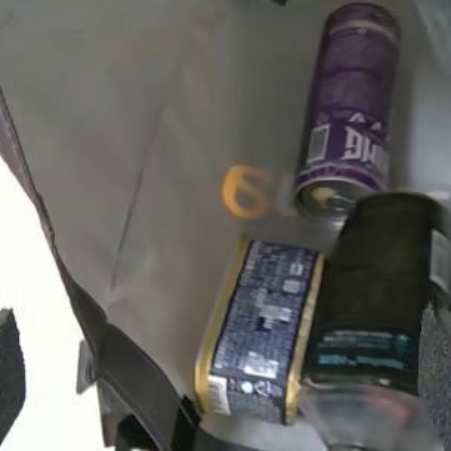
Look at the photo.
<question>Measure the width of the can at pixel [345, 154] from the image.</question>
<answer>5cm</answer>
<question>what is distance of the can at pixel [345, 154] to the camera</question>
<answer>33cm</answer>
